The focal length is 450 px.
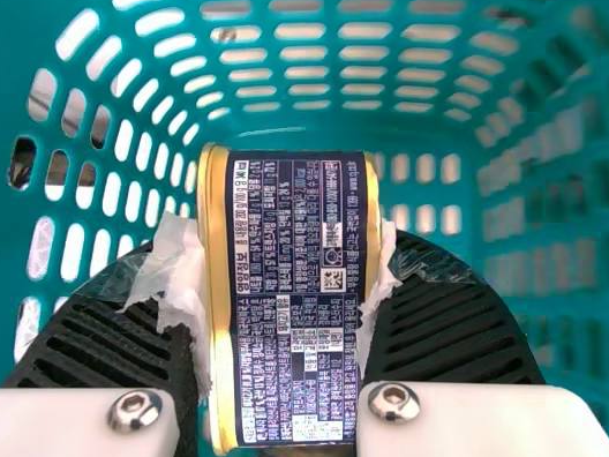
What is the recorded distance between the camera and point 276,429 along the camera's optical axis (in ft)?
0.401

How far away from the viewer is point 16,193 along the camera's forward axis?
6.96 inches

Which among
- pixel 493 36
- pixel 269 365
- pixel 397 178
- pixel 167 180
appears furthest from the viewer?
pixel 397 178

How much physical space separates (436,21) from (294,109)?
11.7 cm

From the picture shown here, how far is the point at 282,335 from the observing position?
11.7cm

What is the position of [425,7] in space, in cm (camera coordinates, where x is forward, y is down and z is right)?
(21.4, -10.6, 5.8)

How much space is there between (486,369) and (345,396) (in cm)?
5.0

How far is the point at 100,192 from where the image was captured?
22.5cm

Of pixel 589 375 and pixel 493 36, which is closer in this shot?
pixel 589 375

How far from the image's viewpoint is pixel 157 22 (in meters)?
0.223

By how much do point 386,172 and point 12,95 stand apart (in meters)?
0.227

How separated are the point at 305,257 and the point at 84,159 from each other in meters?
0.148

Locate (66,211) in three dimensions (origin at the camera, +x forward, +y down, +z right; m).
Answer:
(0.202, -0.007, -0.105)

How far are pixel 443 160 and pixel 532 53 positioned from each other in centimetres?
11.2

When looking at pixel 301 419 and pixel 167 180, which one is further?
pixel 167 180

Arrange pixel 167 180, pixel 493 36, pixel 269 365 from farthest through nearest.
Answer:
pixel 167 180 → pixel 493 36 → pixel 269 365

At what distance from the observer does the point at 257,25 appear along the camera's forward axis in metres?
0.235

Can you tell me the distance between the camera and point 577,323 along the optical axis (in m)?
0.191

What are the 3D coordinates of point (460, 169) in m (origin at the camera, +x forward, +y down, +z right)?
(0.319, -0.043, 0.112)

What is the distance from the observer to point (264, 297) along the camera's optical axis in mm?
115

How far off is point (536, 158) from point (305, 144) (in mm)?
160

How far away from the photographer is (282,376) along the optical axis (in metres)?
0.119

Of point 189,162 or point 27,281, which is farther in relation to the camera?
point 189,162
